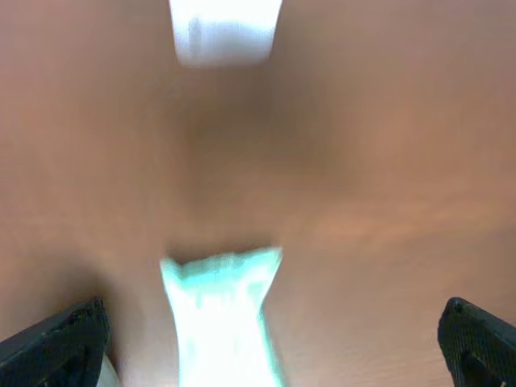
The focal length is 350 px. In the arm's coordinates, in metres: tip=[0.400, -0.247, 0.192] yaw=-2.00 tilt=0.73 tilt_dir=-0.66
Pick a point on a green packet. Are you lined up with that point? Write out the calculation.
Green packet: pixel (218, 285)
Spot straight below the gripper: (217, 294)
Error right in the image ≈ 0.001 m
Error up in the image ≈ 0.007 m
Image right, in the arm's axes = (cos(yaw), sin(yaw)) = (cos(-2.00), sin(-2.00)) = (-0.416, -0.909)
Image up, in the arm's axes = (-sin(yaw), cos(yaw)) = (0.909, -0.416)
Move = error right × image right + error up × image up = 0.001 × (-0.416, -0.909) + 0.007 × (0.909, -0.416) = (0.006, -0.004) m
New position = tip + move = (0.400, -0.247) + (0.006, -0.004) = (0.406, -0.251) m
Distance to move = √(0.006² + (-0.004)²) = 0.007 m
Lined up (within 0.02 m)? 0.007 < 0.02, so yes
